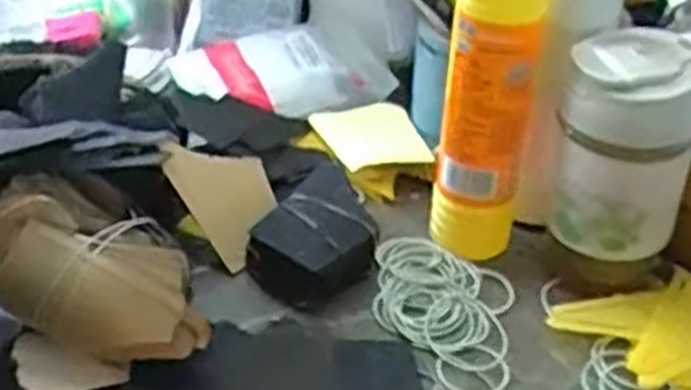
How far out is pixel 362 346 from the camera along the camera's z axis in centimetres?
53.2

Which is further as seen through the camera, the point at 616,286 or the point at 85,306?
the point at 616,286

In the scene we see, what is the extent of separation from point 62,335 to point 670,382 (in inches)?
13.18

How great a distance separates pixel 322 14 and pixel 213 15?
0.094m

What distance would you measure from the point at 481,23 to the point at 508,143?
0.087 m

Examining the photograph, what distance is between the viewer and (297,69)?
2.407 feet

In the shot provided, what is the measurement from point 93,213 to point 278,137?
22.6cm

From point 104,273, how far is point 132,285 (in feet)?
0.050

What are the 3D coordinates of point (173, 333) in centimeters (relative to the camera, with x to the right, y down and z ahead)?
(-9.1, 7.3, 49.1)

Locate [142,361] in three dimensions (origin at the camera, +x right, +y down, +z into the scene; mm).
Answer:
(-112, 92, 515)

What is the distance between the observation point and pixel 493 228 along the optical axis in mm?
608

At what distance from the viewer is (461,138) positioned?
56.4 centimetres

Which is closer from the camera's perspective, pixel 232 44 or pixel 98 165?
pixel 98 165

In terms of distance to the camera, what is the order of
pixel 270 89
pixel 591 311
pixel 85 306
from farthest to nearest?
pixel 270 89
pixel 591 311
pixel 85 306

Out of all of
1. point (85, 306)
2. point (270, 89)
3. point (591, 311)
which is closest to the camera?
point (85, 306)

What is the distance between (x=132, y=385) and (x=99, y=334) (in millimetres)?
44

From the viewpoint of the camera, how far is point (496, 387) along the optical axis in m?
0.522

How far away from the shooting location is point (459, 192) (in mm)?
587

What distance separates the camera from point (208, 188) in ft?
1.860

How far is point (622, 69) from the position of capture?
516mm

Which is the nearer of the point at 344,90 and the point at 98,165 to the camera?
the point at 98,165

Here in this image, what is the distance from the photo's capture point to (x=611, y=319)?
1.816 feet

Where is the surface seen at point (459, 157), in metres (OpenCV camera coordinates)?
(0.070, -0.023, 0.571)
